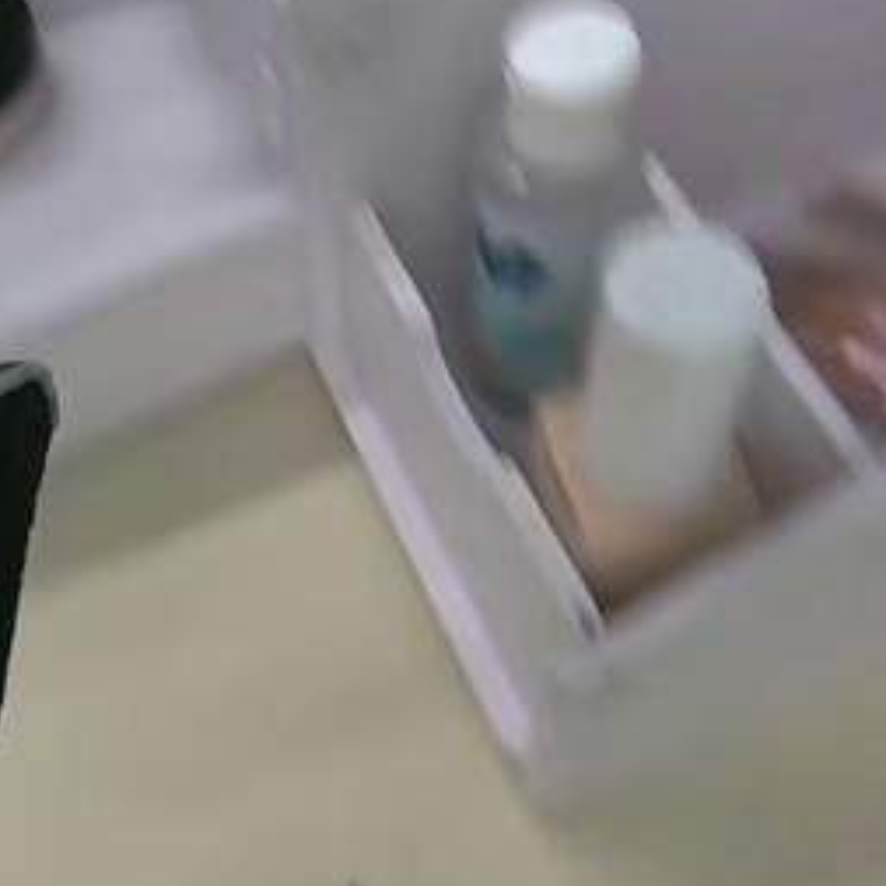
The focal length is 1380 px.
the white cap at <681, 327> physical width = 2.3 centimetres
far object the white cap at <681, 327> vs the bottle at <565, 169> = the bottle
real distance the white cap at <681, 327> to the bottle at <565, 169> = 4.8 centimetres
